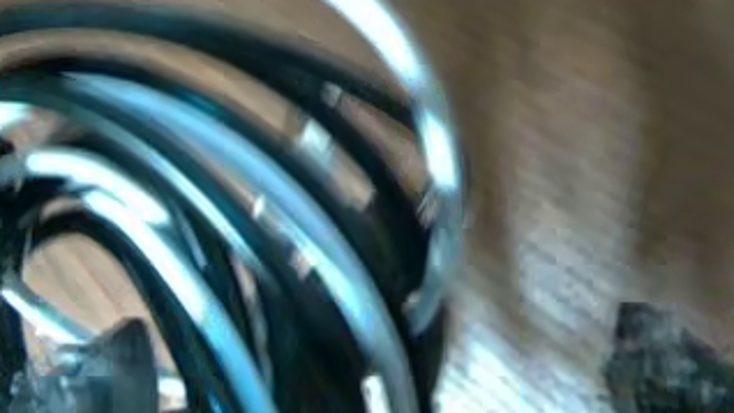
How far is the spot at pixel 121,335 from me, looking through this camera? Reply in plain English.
Along the camera's viewing axis, the spot at pixel 121,335 is 9.2 centimetres out.
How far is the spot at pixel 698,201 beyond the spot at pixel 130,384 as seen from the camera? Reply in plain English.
The range offset of the spot at pixel 698,201 beyond the spot at pixel 130,384 is 5.6 centimetres.
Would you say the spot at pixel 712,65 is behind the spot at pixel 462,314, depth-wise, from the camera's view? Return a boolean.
false
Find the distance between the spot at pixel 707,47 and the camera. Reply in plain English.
From where the picture was taken, the spot at pixel 707,47 is about 15.1 centimetres away.
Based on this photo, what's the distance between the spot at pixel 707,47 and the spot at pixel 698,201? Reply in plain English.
The 3D distance between the spot at pixel 707,47 and the spot at pixel 698,201 comes to 3.2 centimetres.
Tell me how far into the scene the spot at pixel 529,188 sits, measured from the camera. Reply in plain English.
From where the picture was taken, the spot at pixel 529,188 is about 16.9 centimetres away.
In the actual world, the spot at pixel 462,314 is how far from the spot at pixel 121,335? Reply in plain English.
The distance from the spot at pixel 462,314 to the spot at pixel 121,335 is 9.8 centimetres.
